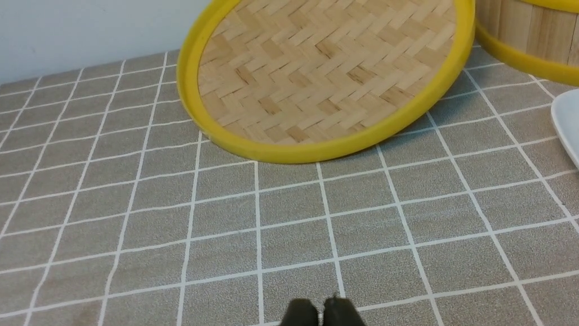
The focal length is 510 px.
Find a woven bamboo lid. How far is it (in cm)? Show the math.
Position in the image: (328, 73)
Edges: (178, 81), (454, 81)
Size in pixels = 454 − 178 = 276 px
Actual size ≈ 23.9 cm
Distance from the camera = focal length × actual size ÷ size in pixels = 510 × 23.9 ÷ 276 = 44.2 cm
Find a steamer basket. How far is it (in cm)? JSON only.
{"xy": [553, 34], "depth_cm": 39.9}
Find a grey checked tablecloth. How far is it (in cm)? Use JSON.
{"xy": [115, 225], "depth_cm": 36.2}
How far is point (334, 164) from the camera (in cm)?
37.9
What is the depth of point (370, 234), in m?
0.321
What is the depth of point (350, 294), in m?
0.289
